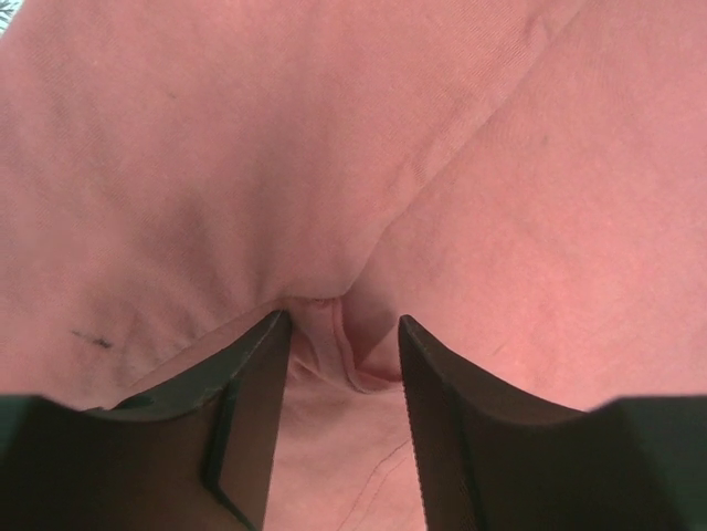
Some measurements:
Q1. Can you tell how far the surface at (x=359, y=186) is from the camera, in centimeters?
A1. Roughly 13.8 cm.

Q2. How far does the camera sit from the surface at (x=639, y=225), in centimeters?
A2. That's 16.0 cm.

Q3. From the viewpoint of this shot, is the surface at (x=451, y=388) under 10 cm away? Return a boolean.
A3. True

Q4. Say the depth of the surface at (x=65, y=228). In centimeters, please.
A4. The camera is 12.9 cm from the surface at (x=65, y=228).

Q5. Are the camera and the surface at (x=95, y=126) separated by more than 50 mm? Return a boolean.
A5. True

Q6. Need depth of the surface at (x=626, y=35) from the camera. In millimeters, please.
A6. 133 mm or so.

